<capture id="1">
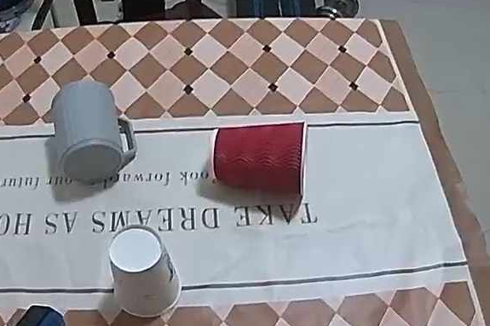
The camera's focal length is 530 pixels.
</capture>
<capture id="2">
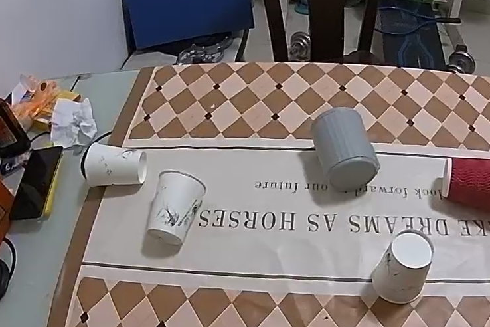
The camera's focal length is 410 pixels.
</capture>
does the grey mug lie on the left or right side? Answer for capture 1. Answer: Left.
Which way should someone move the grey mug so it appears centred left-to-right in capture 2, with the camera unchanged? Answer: Left.
